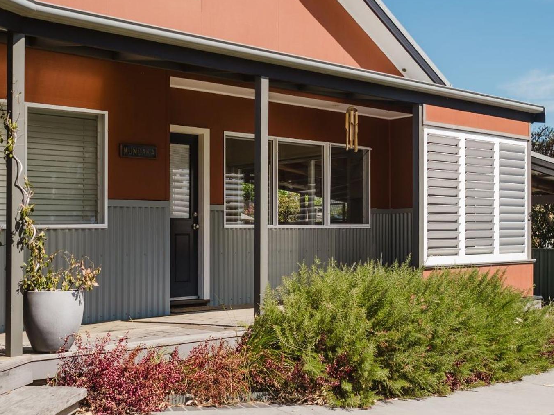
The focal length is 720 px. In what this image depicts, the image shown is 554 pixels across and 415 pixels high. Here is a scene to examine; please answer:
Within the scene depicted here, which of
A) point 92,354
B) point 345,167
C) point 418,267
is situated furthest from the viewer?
point 345,167

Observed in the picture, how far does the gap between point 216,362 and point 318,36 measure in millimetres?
6461

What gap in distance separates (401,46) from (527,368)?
6154 mm

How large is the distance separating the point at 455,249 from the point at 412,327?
148 inches

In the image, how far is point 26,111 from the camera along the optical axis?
7813 mm

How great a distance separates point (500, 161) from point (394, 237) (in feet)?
7.10

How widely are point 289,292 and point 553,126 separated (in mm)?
17020

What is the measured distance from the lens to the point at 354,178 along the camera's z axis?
1209cm

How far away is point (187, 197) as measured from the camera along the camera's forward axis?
10.1 metres

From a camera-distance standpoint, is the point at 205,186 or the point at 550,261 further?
the point at 550,261

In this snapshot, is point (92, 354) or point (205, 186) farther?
point (205, 186)

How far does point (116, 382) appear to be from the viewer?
6176 mm

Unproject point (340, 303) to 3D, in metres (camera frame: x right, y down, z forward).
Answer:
(0.64, 0.95, 7.20)

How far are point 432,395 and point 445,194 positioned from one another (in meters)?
4.01

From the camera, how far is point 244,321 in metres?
8.31

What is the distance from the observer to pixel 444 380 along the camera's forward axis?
285 inches

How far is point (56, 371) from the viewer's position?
6259mm

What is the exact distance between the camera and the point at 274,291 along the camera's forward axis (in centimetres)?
769

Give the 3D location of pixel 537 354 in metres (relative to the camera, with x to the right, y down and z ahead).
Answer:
(3.13, 1.77, 8.58)

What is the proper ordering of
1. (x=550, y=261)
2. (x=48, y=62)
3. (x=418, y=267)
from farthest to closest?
(x=550, y=261) > (x=418, y=267) > (x=48, y=62)

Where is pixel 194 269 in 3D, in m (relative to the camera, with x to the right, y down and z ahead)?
(-1.15, 0.87, 10.10)

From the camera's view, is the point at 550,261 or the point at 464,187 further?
the point at 550,261

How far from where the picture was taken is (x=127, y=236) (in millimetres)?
8697
